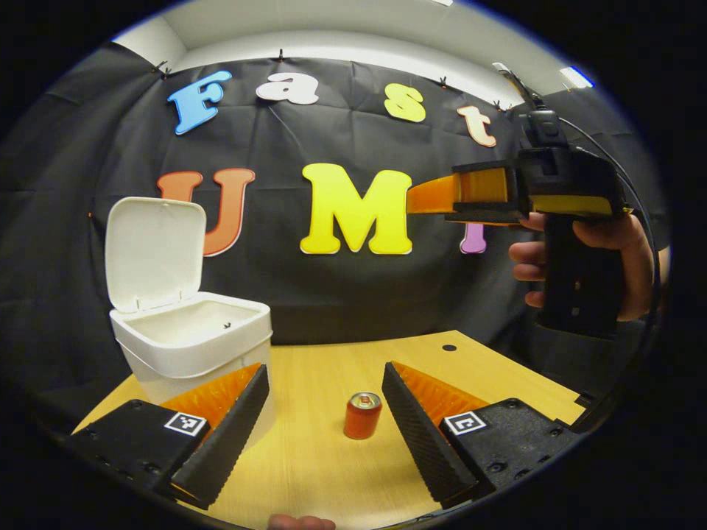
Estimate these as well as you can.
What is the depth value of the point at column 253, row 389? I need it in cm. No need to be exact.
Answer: 10 centimetres
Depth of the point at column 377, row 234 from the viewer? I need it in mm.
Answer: 664 millimetres
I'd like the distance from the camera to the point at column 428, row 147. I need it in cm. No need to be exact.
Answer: 71 centimetres
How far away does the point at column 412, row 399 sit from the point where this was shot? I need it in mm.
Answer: 95 millimetres
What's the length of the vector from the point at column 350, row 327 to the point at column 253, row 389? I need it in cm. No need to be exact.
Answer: 61 centimetres
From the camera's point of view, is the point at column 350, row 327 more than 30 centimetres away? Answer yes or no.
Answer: yes
